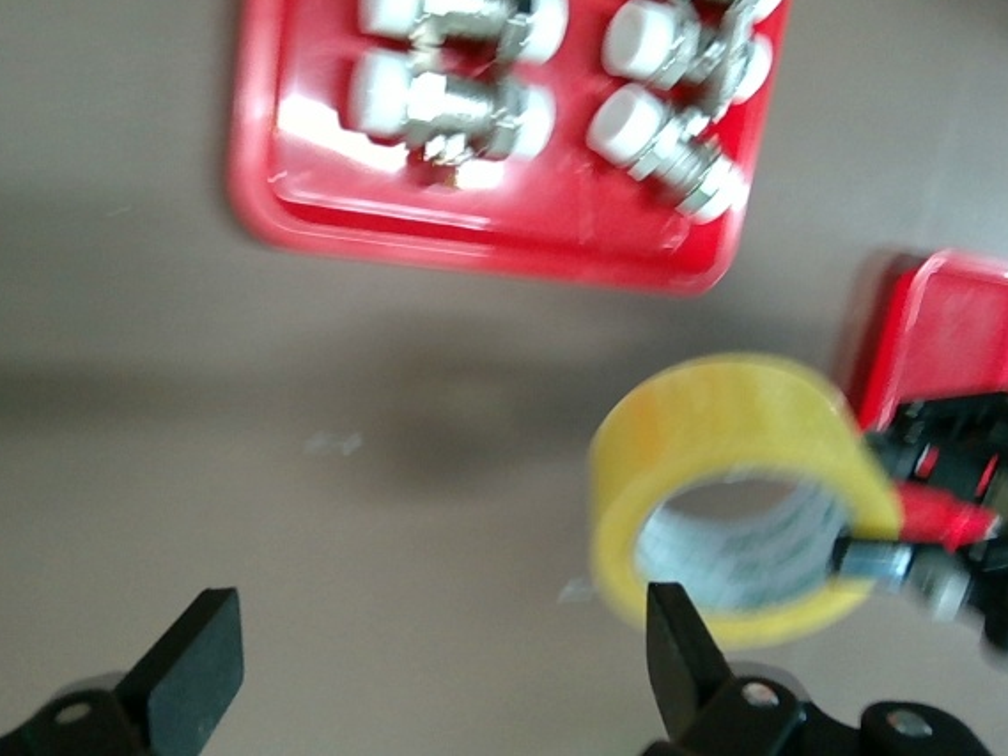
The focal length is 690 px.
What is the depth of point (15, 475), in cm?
34.8
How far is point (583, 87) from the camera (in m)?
0.428
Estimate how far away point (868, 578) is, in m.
0.318
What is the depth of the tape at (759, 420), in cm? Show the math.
Physical span ≈ 13.7 cm
Opposite edges: (594, 500), (897, 500)
Apparent span = 897 − 594 = 303 px
Depth = focal length × physical span ÷ apparent span = 690 × 13.7 ÷ 303 = 31.2 cm
